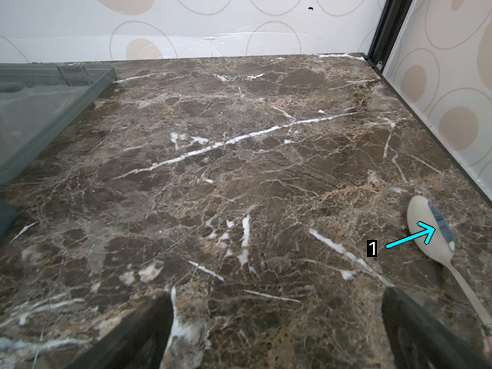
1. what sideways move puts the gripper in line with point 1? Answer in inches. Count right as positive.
+5.1
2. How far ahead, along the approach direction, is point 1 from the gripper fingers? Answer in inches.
3.2
